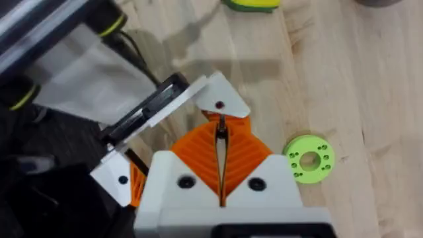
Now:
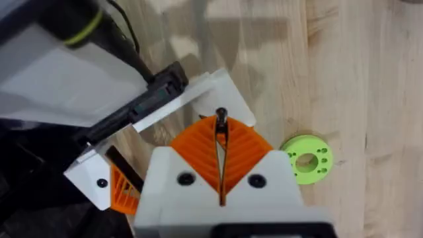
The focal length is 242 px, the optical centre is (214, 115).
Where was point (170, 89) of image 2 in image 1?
[175, 88]
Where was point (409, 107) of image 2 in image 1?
[396, 98]
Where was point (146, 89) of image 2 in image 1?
[155, 89]
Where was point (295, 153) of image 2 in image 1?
[297, 153]
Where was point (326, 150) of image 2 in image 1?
[326, 147]
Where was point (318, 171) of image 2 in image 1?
[322, 168]
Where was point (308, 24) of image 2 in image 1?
[290, 36]
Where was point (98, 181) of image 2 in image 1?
[120, 178]
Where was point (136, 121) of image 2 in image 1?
[149, 117]
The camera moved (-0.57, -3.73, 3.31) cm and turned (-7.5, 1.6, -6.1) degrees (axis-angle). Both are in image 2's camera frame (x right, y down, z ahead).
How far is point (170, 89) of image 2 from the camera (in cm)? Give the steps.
In image 1: (175, 88)
Lens distortion: small
Without the rotation = (175, 88) rotated by (7.5, -1.6, 6.1) degrees = (172, 51)
Disparity in y = 51 − 89 = -38 px
Pixels from centre = 51 − 115 = -64 px
Depth = (focal length × move down − pixels from centre × move ahead) ÷ disparity = (242 × (-3.73) − (-64) × 3.31) ÷ (-38) = (-902.66 − (-211.84)) ÷ (-38) = -690.82 ÷ (-38) = 18.2 cm
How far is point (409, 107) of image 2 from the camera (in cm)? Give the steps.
In image 1: (396, 98)
Lens distortion: small
Without the rotation = (396, 98) rotated by (7.5, -1.6, 6.1) degrees = (390, 86)
Disparity in y = 86 − 107 = -21 px
Pixels from centre = 86 − 115 = -29 px
Depth = (focal length × move down − pixels from centre × move ahead) ÷ disparity = (242 × (-3.73) − (-29) × 3.31) ÷ (-21) = (-902.66 − (-95.99)) ÷ (-21) = -806.67 ÷ (-21) = 38.4 cm
